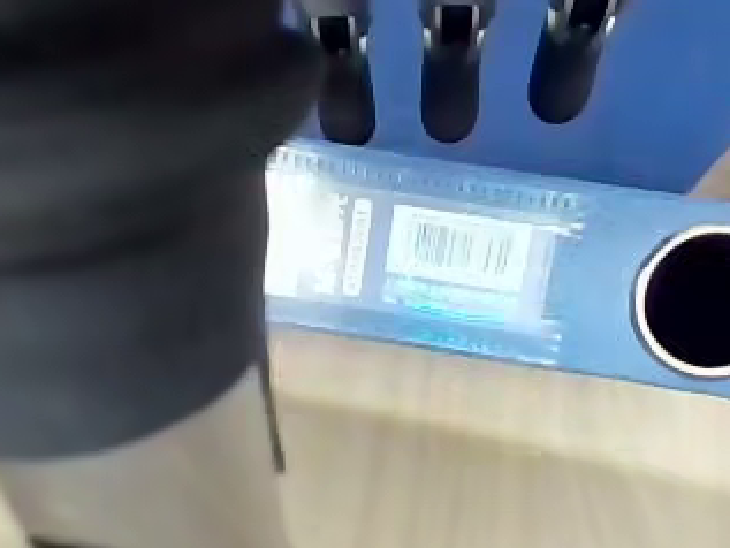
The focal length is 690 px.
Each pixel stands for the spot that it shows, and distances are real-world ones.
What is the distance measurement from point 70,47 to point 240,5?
13 mm

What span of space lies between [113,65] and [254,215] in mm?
17

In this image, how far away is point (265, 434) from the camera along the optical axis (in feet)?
0.23

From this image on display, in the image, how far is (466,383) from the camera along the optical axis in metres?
0.31

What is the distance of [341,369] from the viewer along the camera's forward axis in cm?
30.8

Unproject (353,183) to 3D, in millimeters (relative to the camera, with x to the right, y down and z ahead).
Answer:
(-2, -17, 134)

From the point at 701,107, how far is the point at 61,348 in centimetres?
23.9

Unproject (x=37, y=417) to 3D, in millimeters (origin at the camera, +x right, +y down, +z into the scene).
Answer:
(-28, 12, 60)

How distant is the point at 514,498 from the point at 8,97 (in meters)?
0.28

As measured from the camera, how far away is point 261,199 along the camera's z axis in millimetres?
61

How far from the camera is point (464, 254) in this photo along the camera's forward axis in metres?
0.14

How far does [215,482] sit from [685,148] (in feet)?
0.78

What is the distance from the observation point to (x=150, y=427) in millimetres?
61

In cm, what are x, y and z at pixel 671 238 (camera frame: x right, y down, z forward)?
(5.8, -0.7, 13.3)

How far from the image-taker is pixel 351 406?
0.30 meters

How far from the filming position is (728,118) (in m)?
0.24

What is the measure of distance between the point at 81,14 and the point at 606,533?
296 millimetres

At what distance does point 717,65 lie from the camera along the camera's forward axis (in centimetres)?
22.5
